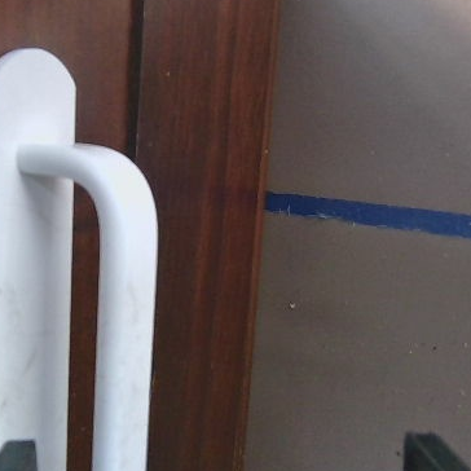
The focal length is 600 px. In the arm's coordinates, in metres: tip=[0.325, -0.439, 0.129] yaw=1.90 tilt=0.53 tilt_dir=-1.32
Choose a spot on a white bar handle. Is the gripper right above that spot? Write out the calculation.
White bar handle: at (30, 87)
Where the gripper would land: (345, 339)
Gap right in the image ≈ -0.027 m
Gap up in the image ≈ 0.093 m
Image right, in the arm's axes = (cos(yaw), sin(yaw)) = (cos(1.90), sin(1.90)) = (-0.323, 0.946)
Image up, in the arm's axes = (-sin(yaw), cos(yaw)) = (-0.946, -0.323)
Move = gap right × image right + gap up × image up = -0.027 × (-0.323, 0.946) + 0.093 × (-0.946, -0.323) = (-0.079, -0.056) m
New position = tip + move = (0.325, -0.439) + (-0.079, -0.056) = (0.246, -0.495) m
Length of the move = √((-0.079)² + (-0.056)²) = 0.097 m
Lined up (within 0.02 m)? 0.097 ≥ 0.02, so no
